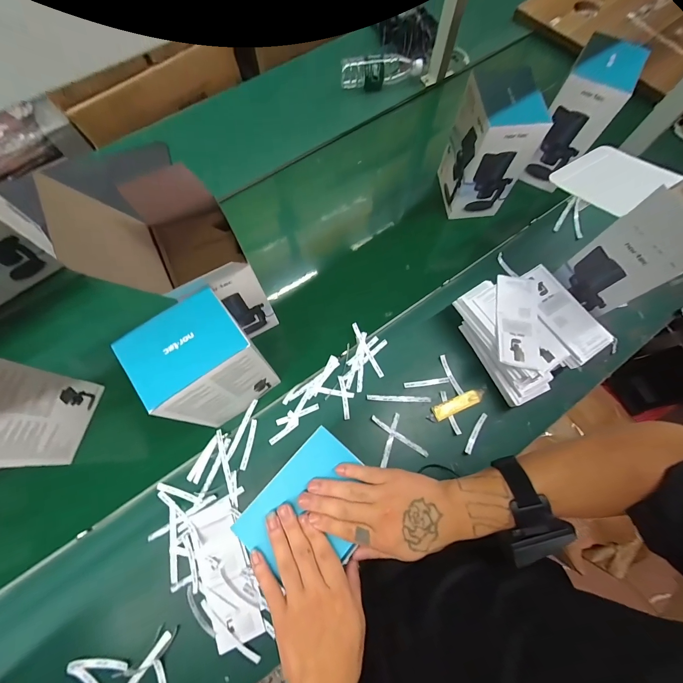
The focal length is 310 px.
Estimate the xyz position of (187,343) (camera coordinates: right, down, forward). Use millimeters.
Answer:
(-207, 2, 423)

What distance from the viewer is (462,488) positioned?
32.9cm

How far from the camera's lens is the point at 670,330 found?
0.755 metres

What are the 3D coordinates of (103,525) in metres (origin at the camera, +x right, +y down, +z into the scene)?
(-0.430, 0.333, 0.568)

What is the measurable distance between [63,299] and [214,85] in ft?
2.573

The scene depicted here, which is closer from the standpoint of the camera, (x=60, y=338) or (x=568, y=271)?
(x=568, y=271)

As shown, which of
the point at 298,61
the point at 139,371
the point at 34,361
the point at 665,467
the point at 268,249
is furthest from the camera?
the point at 268,249

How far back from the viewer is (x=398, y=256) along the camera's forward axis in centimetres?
101.4

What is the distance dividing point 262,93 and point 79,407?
3.474ft

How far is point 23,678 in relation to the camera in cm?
48.9

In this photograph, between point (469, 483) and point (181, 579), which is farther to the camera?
point (181, 579)

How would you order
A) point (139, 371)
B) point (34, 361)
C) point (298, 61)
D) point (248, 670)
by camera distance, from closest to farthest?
point (139, 371)
point (248, 670)
point (34, 361)
point (298, 61)

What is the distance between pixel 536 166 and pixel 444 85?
40.4 cm

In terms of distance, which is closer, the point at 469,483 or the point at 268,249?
the point at 469,483

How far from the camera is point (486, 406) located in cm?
61.3

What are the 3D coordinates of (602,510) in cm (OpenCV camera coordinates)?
(23.9, 15.5, 28.8)

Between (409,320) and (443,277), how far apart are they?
1.049 ft

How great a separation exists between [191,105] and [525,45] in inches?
42.26

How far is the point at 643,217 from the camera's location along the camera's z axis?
44.8cm

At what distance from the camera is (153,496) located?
56.2 cm

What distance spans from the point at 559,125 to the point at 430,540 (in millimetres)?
846

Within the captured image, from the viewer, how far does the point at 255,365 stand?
493mm

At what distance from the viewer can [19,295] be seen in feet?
2.184
